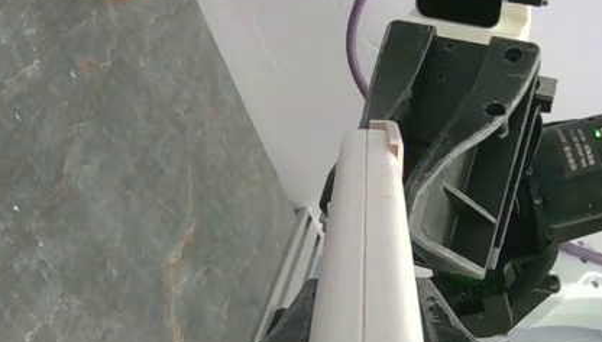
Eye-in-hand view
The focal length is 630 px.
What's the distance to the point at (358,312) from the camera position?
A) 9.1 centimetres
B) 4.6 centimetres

A) 9.1 centimetres

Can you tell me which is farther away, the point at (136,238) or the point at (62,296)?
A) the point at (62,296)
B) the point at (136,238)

B) the point at (136,238)

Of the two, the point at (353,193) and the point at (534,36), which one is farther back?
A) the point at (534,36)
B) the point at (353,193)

A) the point at (534,36)

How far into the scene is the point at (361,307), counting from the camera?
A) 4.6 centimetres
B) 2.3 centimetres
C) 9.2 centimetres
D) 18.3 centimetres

C) 9.2 centimetres

